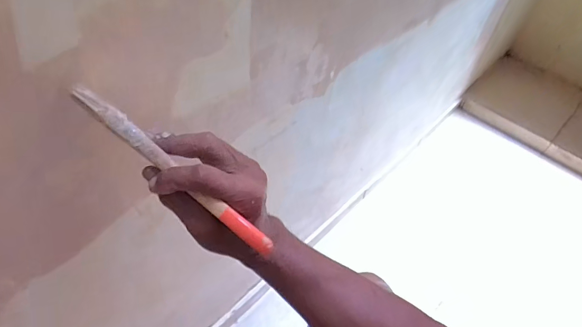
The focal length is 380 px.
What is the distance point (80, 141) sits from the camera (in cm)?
37.6

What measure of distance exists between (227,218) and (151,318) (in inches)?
20.56

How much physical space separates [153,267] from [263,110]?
11.88 inches

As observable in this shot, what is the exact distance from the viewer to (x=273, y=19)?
49.8 centimetres

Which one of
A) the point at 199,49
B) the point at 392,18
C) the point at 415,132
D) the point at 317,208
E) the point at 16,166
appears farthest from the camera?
the point at 415,132

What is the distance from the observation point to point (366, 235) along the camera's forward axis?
7.307ft

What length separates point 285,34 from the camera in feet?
1.749

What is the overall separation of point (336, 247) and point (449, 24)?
1525mm

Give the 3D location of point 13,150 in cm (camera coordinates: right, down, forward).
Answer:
(-24.8, -1.2, 33.6)

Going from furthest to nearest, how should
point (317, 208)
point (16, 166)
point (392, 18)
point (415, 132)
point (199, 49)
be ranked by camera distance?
1. point (415, 132)
2. point (317, 208)
3. point (392, 18)
4. point (199, 49)
5. point (16, 166)

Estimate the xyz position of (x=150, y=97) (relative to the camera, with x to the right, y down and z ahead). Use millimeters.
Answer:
(-155, -72, 414)

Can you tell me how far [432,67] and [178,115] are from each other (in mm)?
897

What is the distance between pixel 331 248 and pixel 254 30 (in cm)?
194.0

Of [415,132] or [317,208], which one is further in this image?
[415,132]

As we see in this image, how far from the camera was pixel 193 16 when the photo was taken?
408 mm

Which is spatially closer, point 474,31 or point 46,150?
point 46,150

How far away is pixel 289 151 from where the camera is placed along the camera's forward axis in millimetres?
753

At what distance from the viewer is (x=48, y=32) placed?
305 millimetres

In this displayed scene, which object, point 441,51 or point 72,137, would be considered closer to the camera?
point 72,137

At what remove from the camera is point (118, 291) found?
57.8cm

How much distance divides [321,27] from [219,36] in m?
0.205

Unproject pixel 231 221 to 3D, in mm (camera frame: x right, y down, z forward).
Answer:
(-46, 45, 291)

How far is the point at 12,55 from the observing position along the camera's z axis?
292 millimetres
